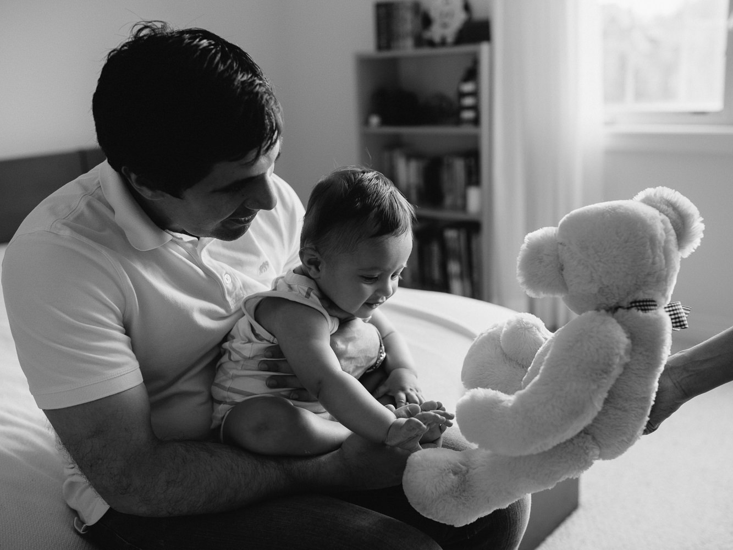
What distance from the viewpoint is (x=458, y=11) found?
3160mm

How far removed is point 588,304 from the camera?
902 millimetres

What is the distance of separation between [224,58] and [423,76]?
268 cm

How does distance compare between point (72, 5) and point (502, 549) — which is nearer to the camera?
point (502, 549)

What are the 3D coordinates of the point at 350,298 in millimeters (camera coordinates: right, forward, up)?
(-27, 1147, -38)

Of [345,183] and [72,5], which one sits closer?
[345,183]

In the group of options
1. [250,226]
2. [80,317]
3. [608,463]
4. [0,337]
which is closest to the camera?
[80,317]

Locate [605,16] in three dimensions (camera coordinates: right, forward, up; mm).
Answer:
(1047, 3090, 1135)

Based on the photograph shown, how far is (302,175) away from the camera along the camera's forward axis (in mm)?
4128

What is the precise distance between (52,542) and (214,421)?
304 mm

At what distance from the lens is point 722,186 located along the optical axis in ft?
9.30

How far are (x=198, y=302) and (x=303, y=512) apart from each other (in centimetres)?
38

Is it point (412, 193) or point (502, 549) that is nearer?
point (502, 549)

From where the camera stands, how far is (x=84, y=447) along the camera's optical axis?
0.96 m

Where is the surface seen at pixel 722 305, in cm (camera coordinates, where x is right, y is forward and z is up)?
(149, 294, -13)

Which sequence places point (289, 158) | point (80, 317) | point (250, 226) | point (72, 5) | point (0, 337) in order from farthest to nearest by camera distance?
point (289, 158) > point (72, 5) > point (0, 337) > point (250, 226) > point (80, 317)

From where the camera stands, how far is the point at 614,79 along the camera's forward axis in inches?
126

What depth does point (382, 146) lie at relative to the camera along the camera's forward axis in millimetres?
3592

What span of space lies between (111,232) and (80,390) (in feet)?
0.82

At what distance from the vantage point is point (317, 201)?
116 cm

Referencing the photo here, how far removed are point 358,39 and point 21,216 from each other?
6.22 ft

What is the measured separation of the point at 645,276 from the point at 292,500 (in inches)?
23.8

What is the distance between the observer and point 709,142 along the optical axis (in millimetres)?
2800
